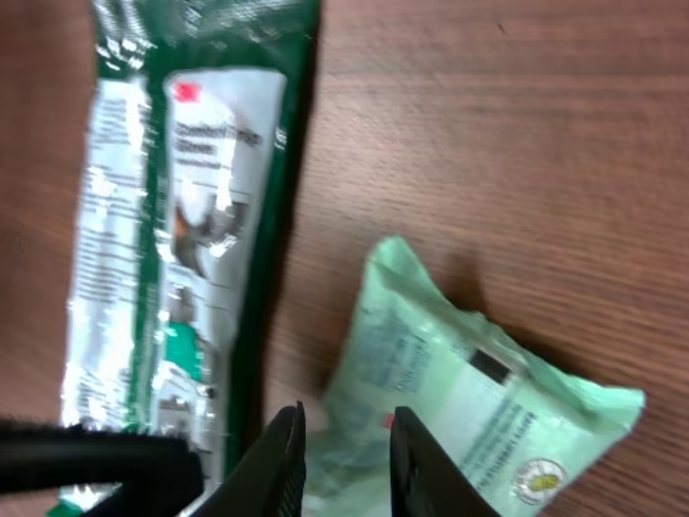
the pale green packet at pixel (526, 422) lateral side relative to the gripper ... right
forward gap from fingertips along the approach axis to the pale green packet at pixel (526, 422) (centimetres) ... 2
